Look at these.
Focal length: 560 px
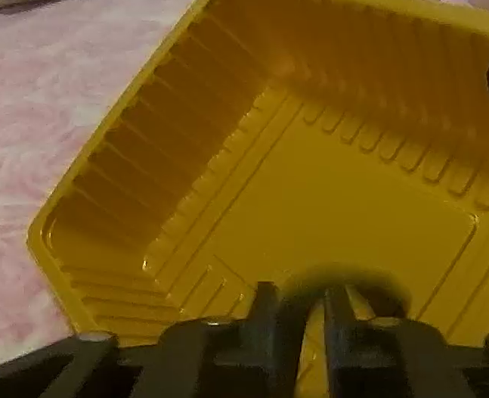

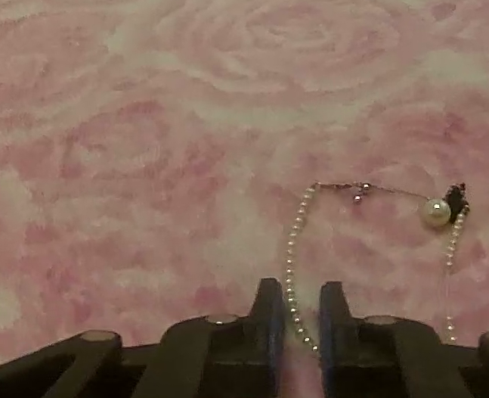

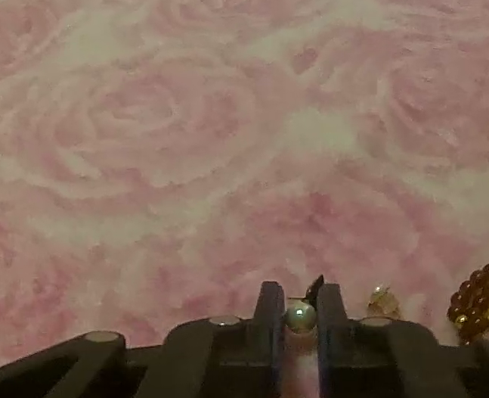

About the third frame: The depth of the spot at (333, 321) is 11.4 centimeters.
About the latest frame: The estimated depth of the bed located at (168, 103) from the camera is 26.9 centimeters.
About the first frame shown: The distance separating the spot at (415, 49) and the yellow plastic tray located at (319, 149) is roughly 8.8 centimeters.
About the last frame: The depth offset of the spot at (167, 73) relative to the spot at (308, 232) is 8.5 centimeters.
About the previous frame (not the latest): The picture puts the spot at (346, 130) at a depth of 22.7 centimeters.
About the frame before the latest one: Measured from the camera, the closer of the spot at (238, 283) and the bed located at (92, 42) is the spot at (238, 283).
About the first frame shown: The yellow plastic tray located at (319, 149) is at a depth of 31.3 centimeters.
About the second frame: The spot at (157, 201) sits 20.4 centimeters from the camera.
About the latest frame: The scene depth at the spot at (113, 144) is 25.0 centimeters.
